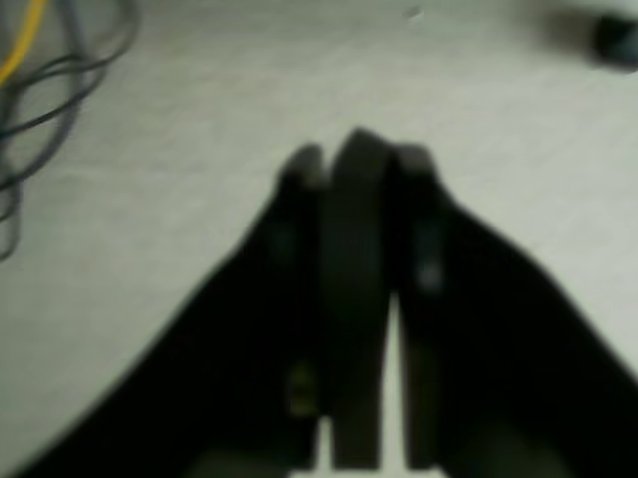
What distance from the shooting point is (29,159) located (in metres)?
0.848

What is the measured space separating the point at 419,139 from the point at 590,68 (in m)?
0.202

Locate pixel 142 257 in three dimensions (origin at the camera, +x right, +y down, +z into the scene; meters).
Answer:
(-0.205, 0.022, 0.918)

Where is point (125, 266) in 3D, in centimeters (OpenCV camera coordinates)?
(-22.5, 3.2, 92.4)

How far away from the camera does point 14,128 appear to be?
32.51 inches

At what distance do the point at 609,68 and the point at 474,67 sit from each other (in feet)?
0.498

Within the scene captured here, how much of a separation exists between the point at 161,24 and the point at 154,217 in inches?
8.84

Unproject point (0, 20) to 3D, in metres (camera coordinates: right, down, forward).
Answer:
(-0.306, -0.212, 0.766)

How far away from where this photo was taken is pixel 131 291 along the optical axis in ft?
3.101

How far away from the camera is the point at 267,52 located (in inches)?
31.16

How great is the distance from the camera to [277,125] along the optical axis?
2.742 feet

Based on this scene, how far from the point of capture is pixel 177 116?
826mm

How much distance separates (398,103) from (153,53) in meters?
0.259

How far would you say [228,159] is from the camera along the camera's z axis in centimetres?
85.4

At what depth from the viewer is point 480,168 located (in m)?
0.871

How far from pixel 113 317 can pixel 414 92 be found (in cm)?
46.2

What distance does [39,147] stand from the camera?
0.840 meters

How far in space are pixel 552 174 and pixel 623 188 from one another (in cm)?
9.4
